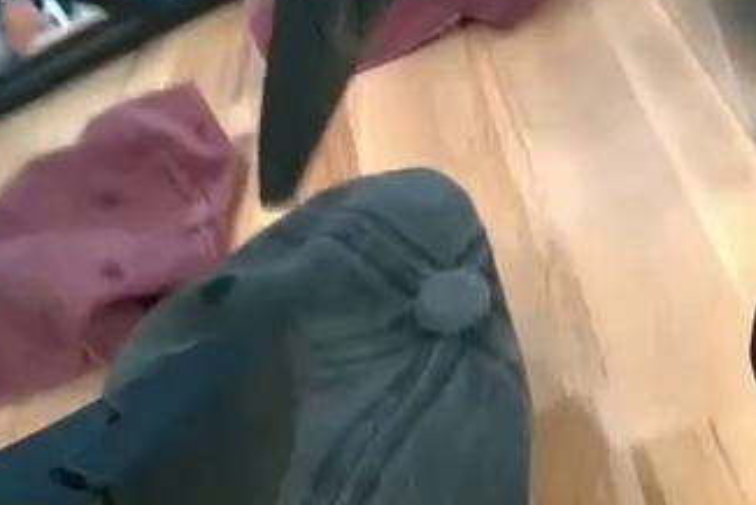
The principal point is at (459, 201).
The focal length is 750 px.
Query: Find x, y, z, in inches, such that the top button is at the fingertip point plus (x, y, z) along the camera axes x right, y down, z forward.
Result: (-0.6, 0.1, 2.4)
